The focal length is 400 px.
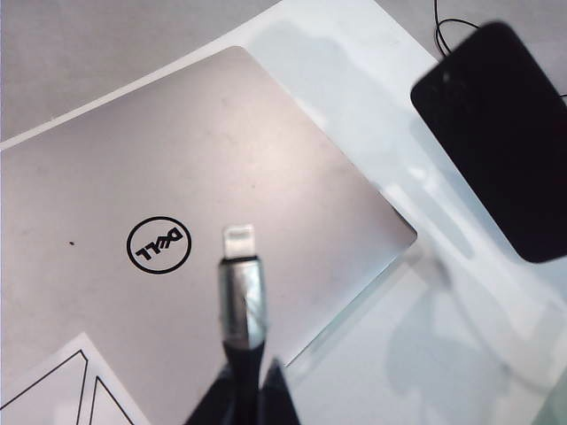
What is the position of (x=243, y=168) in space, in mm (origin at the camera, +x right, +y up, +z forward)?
(-36, 34, 306)

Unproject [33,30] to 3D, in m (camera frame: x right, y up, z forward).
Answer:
(-0.731, 0.520, 1.140)

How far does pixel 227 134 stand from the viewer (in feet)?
1.033

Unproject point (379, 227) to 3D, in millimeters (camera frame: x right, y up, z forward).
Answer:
(70, -11, 316)

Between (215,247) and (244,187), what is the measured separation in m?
0.052

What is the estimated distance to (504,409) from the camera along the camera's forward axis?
0.979ft

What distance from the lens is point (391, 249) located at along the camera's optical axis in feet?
1.017

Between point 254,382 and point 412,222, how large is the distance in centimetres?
28.5

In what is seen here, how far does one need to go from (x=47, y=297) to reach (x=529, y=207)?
329mm

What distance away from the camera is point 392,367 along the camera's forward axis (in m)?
0.290

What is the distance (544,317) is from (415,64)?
0.277m

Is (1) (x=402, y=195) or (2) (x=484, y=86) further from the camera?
(1) (x=402, y=195)

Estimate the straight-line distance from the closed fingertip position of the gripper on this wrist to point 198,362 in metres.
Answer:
0.164

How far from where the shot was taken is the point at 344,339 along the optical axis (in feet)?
0.950

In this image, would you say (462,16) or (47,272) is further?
(462,16)

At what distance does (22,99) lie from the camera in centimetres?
104.8

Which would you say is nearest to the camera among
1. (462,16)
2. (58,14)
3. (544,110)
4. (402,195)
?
(544,110)

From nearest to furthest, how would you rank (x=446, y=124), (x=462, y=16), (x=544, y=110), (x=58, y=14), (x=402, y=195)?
(x=544, y=110) < (x=446, y=124) < (x=402, y=195) < (x=58, y=14) < (x=462, y=16)

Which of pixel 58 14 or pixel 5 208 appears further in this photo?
pixel 58 14

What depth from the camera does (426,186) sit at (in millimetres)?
368

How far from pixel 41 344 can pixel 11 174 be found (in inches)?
4.40

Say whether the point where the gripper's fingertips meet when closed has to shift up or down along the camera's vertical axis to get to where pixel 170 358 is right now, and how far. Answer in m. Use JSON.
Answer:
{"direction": "down", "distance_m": 0.048}

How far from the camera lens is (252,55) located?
15.01 inches

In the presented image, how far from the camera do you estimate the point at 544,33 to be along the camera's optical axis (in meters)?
1.727

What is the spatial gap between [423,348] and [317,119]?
21.3 cm

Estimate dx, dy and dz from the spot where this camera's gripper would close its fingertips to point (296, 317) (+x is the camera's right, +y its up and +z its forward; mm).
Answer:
(13, -32, 175)

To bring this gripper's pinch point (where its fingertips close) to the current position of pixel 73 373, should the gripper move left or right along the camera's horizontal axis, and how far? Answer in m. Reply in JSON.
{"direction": "left", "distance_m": 0.112}
